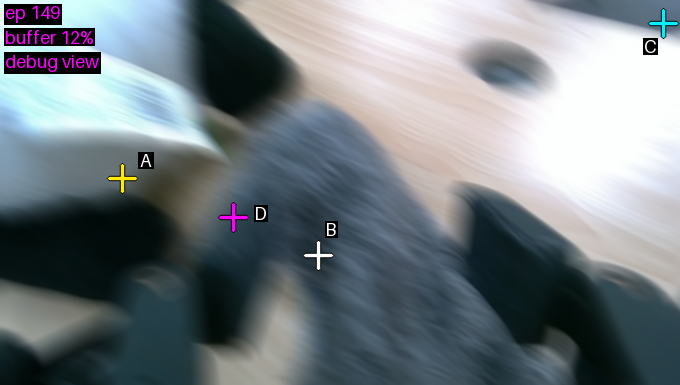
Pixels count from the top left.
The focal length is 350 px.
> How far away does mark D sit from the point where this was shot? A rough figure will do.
0.08 m.
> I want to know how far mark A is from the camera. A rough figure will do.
0.16 m.
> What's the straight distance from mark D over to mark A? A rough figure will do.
0.11 m.
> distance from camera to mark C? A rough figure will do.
1.13 m.
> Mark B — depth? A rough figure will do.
0.14 m.
